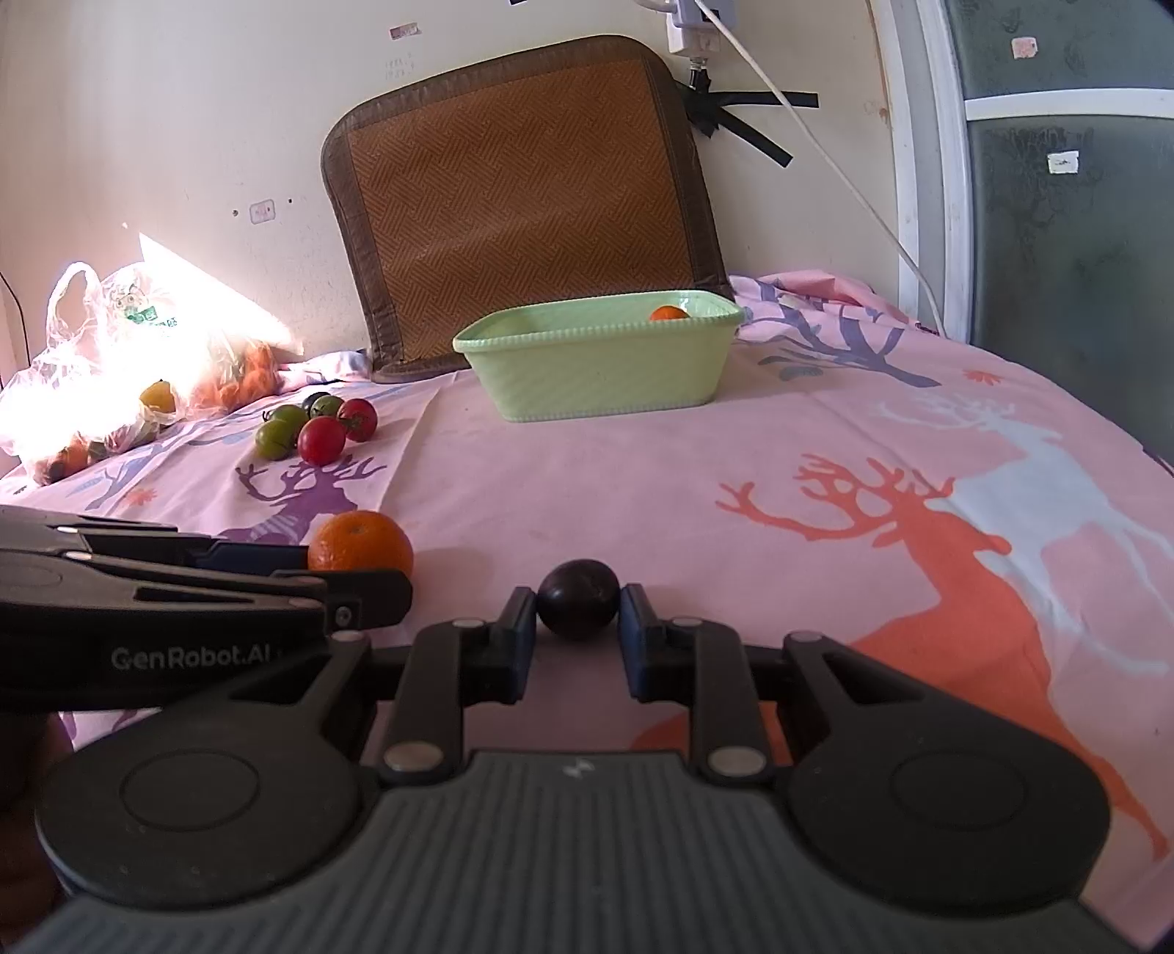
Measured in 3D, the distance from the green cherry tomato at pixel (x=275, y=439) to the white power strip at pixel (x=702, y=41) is 54.3 cm.
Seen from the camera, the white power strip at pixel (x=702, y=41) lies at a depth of 42.3 cm.
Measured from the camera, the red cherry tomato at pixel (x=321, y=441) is 29.8 cm away.
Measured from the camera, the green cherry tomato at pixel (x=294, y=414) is 34.7 cm away.
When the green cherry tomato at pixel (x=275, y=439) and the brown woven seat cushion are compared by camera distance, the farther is the brown woven seat cushion.
